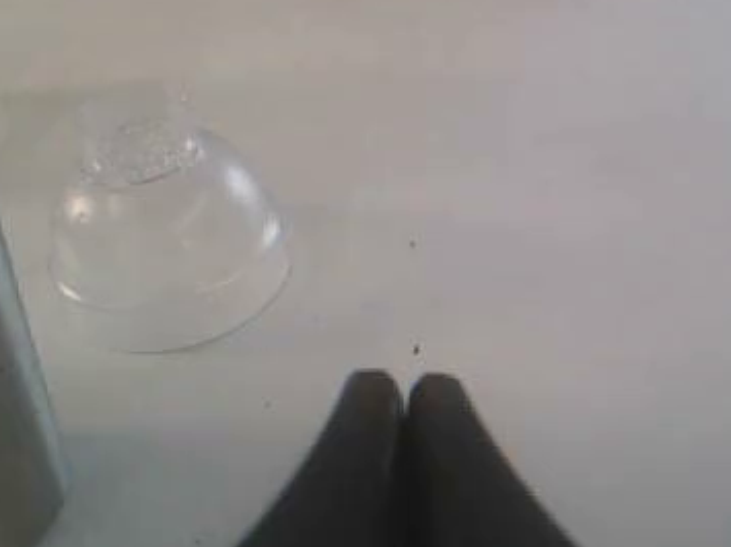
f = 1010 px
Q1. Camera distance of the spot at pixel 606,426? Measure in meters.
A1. 0.329 meters

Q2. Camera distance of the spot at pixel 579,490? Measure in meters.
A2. 0.312 meters

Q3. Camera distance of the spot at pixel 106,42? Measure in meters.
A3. 0.586 meters

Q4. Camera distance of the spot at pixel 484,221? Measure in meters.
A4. 0.419 meters

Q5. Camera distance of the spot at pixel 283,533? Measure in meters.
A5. 0.083 meters

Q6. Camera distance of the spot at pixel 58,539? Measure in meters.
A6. 0.319 meters

